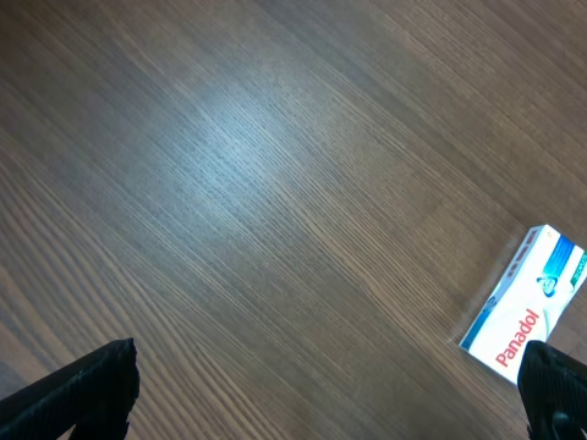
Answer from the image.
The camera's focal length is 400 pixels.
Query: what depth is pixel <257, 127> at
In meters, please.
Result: 0.340
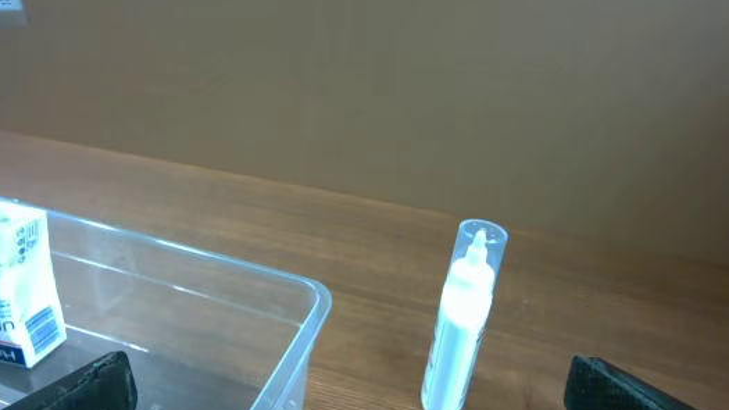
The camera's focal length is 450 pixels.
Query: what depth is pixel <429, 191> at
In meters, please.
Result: 0.609
